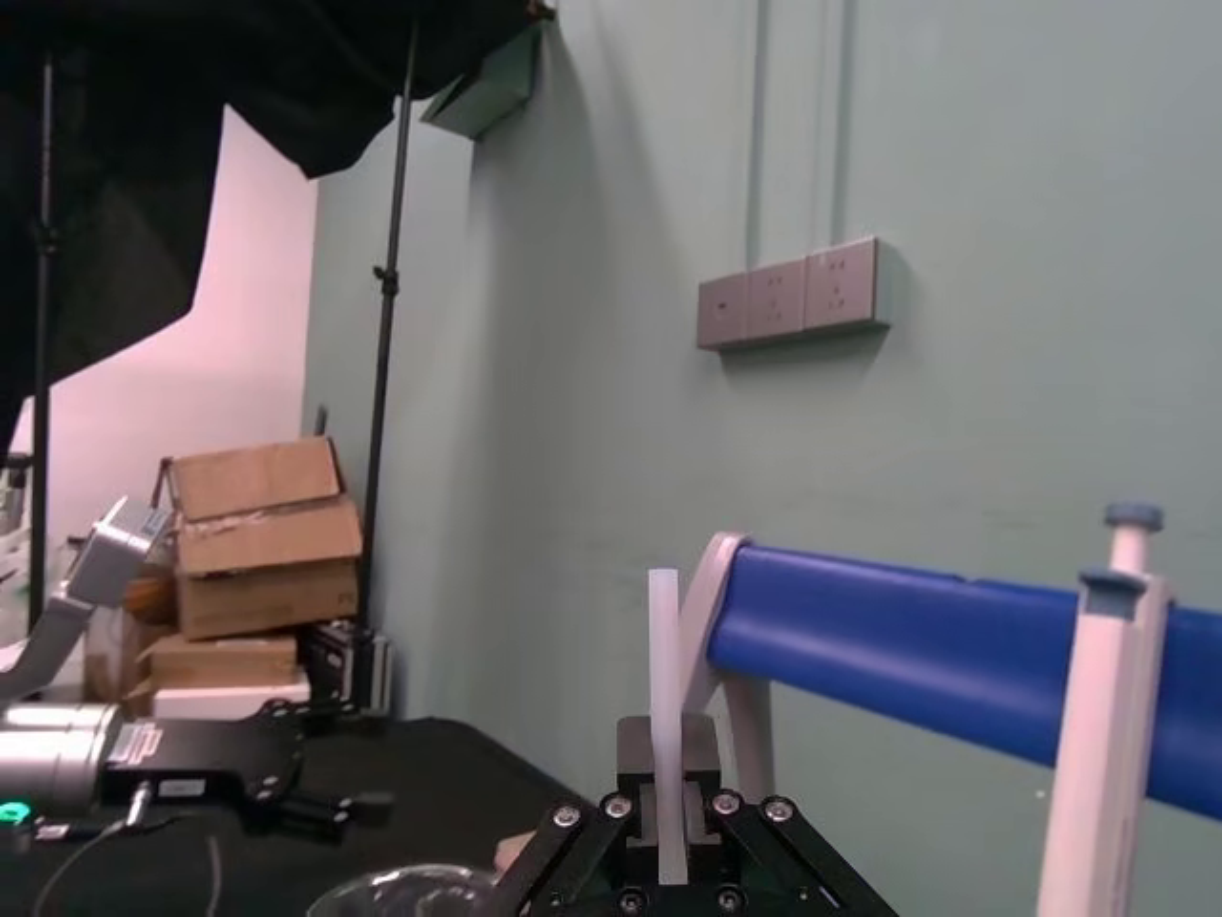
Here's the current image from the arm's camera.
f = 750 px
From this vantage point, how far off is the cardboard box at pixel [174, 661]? 162.8 centimeters.
